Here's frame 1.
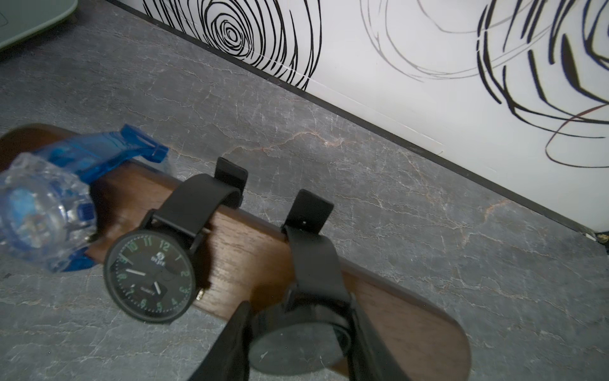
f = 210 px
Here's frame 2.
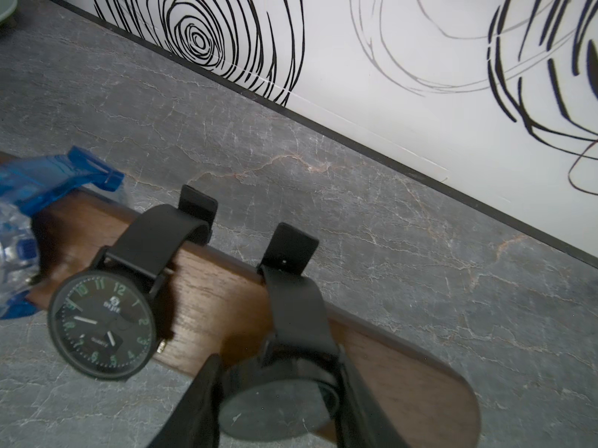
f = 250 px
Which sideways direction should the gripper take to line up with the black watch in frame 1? left
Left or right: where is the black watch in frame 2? left
